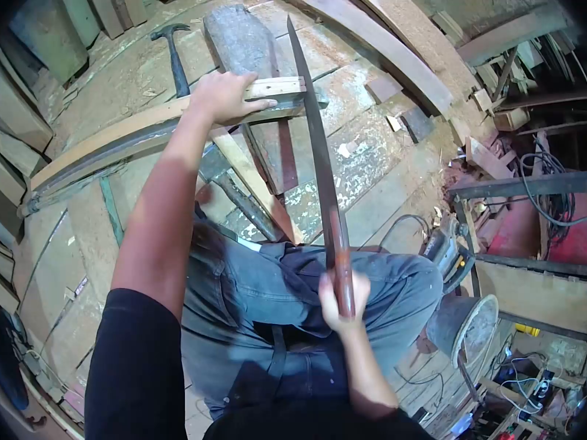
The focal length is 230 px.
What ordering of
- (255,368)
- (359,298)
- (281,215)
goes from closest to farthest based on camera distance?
1. (359,298)
2. (255,368)
3. (281,215)

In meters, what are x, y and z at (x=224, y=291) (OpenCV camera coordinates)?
(-0.103, 0.108, 0.317)

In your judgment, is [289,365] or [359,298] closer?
[359,298]

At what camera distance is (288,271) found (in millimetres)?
438

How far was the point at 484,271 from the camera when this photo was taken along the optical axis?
602 millimetres

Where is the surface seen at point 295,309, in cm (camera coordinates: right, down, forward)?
(0.3, 17.7, 42.1)

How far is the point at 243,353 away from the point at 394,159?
623 millimetres

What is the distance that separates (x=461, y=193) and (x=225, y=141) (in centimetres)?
71.3

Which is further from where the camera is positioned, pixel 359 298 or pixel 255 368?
pixel 255 368

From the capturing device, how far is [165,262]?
18.1 cm

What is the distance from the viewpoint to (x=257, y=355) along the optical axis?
1.100 ft

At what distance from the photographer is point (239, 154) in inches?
18.91

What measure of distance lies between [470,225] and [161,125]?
92.9cm

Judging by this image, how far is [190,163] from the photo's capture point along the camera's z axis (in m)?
0.24

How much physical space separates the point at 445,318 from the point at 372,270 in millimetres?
427

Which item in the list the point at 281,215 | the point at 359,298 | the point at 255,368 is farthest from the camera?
the point at 281,215

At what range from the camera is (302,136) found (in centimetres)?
45.6

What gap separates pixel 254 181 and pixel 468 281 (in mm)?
849

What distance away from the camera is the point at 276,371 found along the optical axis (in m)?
0.33

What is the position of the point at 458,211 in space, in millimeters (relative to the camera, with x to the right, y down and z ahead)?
(574, -33, 631)

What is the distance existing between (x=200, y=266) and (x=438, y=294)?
462 mm

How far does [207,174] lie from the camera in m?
0.47
